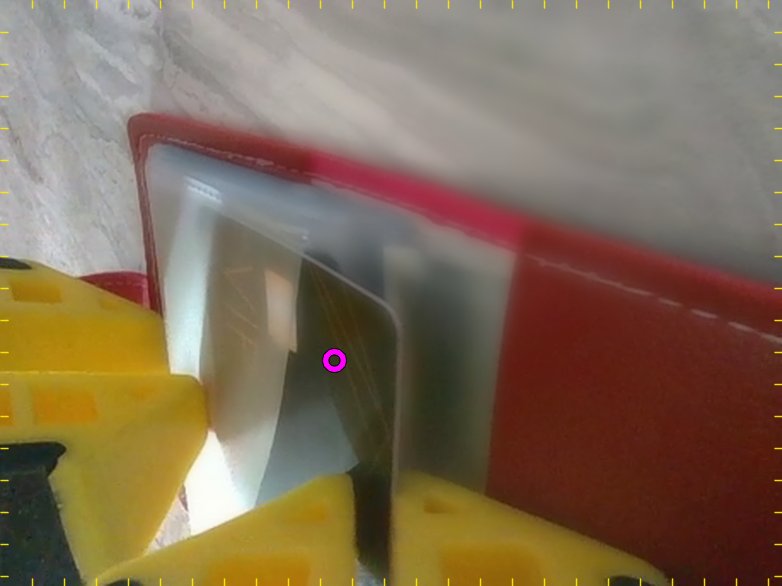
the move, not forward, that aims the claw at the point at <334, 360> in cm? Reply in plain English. 1 cm left and 2 cm up to line up with the point at <334, 360>.
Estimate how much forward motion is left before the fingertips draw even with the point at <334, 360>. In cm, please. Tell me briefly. Still 1 cm.
